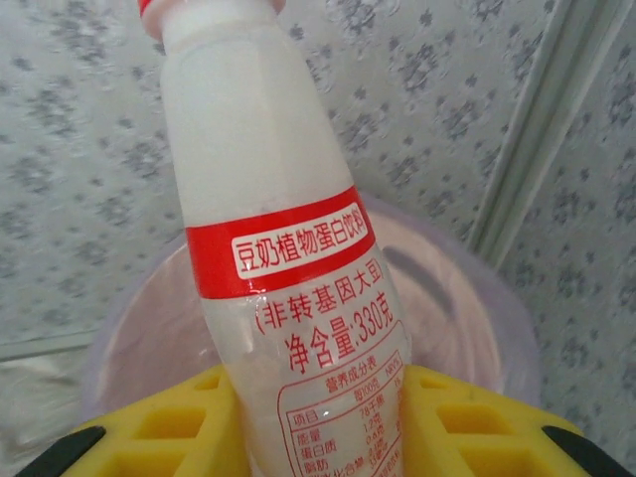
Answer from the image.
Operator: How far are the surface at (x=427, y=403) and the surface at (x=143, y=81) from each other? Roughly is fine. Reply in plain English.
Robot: Approximately 37 cm.
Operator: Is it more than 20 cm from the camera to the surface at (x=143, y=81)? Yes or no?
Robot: yes
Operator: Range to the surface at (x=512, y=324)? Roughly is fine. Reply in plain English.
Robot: Close to 25 cm.
